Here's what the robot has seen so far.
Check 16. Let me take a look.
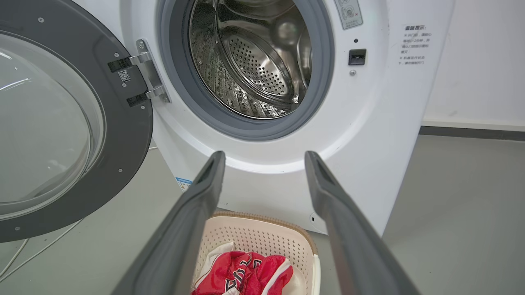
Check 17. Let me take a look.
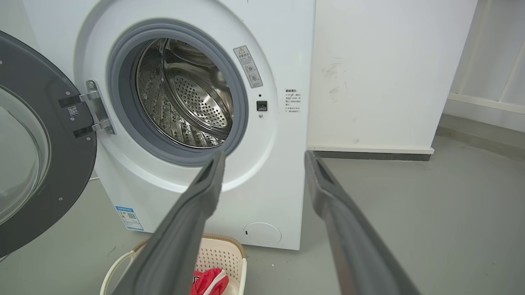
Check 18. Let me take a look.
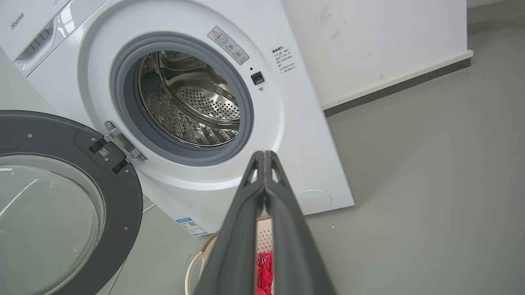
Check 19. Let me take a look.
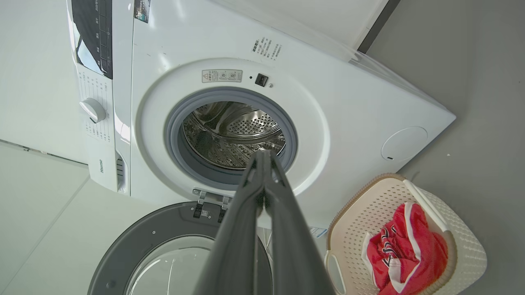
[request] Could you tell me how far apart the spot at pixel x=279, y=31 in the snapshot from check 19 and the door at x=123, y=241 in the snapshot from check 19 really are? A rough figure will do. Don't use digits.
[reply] Twenty-four inches.
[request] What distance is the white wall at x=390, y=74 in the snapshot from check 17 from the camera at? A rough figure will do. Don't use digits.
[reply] Thirty-five inches.
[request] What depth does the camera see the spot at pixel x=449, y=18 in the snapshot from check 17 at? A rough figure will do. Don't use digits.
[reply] Thirty inches.
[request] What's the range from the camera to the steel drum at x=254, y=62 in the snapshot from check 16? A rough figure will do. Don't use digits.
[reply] Thirty inches.
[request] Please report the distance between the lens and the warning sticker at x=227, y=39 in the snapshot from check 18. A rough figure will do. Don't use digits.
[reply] Fifteen inches.
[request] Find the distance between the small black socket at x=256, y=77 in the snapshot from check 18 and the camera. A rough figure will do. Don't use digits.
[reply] Seventeen inches.
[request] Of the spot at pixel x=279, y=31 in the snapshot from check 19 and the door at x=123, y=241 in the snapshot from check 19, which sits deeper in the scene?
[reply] The door at x=123, y=241 in the snapshot from check 19.
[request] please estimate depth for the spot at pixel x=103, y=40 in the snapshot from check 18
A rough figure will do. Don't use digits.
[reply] Sixteen inches.
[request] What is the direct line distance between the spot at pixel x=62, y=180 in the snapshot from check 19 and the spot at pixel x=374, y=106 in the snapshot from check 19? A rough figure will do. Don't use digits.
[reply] Sixty inches.
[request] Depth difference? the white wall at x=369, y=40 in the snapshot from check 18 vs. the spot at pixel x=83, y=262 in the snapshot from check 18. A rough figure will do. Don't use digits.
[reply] Sixteen inches.
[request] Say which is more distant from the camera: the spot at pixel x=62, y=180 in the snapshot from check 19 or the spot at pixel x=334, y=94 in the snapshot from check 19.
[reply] The spot at pixel x=62, y=180 in the snapshot from check 19.
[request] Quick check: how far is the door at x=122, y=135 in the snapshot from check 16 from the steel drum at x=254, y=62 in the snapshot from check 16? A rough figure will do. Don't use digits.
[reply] Twenty inches.
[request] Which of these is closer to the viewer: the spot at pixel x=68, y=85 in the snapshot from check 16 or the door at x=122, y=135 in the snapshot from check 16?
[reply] The spot at pixel x=68, y=85 in the snapshot from check 16.
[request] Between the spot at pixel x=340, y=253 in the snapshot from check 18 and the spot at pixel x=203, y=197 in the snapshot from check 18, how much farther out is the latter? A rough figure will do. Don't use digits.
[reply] Four inches.
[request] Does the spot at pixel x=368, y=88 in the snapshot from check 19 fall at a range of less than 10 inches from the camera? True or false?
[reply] False.
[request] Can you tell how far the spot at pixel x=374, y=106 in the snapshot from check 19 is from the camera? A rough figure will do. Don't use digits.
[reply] Seventeen inches.
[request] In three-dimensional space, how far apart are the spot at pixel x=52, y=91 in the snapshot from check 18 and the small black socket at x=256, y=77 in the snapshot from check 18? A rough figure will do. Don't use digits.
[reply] Nineteen inches.
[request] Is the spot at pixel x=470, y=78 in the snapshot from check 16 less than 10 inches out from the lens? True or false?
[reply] False.
